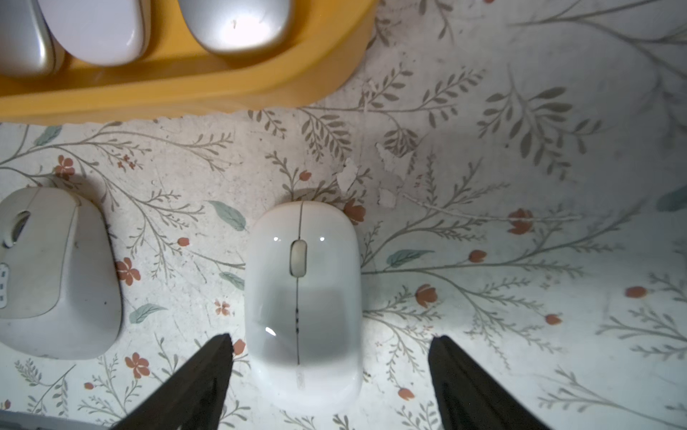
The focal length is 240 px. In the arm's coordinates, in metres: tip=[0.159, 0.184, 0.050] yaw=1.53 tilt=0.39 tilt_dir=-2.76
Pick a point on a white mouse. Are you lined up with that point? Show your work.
White mouse: pixel (61, 299)
Where the gripper would land: (340, 322)
Offset right in the image ≈ -0.155 m
Offset up in the image ≈ 0.001 m
Image right, in the arm's axes = (cos(yaw), sin(yaw)) = (cos(1.53), sin(1.53)) = (0.041, 0.999)
Image up, in the arm's axes = (-sin(yaw), cos(yaw)) = (-0.999, 0.041)
Move = offset right × image right + offset up × image up = -0.155 × (0.041, 0.999) + 0.001 × (-0.999, 0.041) = (-0.007, -0.155) m
Goal = tip + move = (0.159, 0.184) + (-0.007, -0.155) = (0.152, 0.029) m
Length of the move = √((-0.007)² + (-0.155)²) = 0.155 m
Lined up (within 0.02 m)? 0.155 ≥ 0.02, so no
